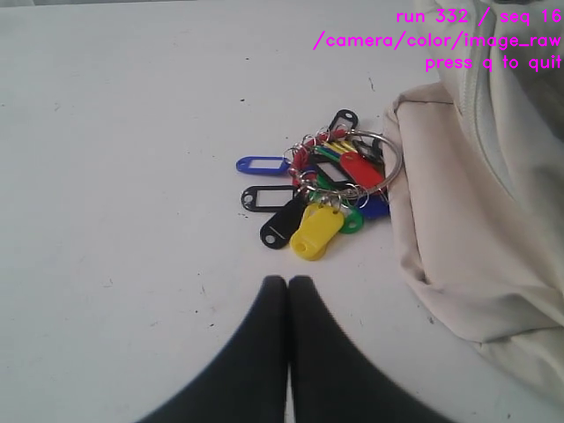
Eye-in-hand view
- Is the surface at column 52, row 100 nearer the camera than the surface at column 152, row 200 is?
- Nope.
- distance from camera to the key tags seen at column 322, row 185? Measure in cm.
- About 32.0 centimeters.
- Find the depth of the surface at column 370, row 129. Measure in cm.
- About 39.6 centimeters.
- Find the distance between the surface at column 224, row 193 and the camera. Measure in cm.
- About 34.0 centimeters.
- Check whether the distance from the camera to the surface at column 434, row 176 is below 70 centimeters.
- Yep.
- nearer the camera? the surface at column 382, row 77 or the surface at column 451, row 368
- The surface at column 451, row 368.
